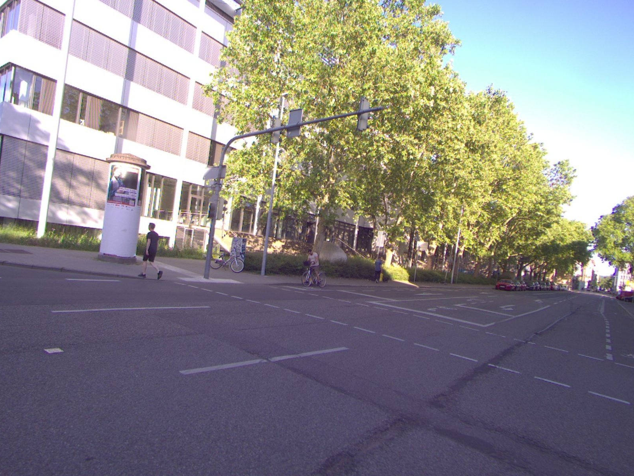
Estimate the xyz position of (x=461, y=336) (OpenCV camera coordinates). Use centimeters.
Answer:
(346, 227, 946)

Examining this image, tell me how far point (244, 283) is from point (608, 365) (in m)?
11.6

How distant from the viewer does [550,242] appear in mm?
64742

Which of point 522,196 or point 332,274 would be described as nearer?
point 332,274

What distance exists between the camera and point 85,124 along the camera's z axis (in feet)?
79.1

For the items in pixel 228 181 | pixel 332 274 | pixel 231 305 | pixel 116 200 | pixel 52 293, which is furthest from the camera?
pixel 332 274

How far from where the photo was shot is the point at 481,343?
904 cm

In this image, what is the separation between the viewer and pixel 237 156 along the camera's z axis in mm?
22331

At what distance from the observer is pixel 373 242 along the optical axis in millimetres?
51702

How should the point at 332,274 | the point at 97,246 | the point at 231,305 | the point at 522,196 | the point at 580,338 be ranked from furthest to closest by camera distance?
the point at 522,196 > the point at 332,274 > the point at 97,246 > the point at 580,338 > the point at 231,305

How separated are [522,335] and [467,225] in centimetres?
3779

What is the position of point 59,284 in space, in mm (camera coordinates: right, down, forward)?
(-6088, 1050, 8971)

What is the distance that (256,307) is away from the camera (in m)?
9.45

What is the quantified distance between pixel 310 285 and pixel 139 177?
8.82 metres

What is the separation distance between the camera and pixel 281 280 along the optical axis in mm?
18176

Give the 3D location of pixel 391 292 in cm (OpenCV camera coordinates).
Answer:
(390, 278, 2056)

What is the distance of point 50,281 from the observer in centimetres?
920

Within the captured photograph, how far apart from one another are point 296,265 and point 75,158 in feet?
50.0

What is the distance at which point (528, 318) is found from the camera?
53.6ft

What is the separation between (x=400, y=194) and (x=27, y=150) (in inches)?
936

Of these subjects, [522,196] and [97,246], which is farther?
[522,196]

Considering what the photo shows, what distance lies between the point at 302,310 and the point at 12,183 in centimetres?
2054
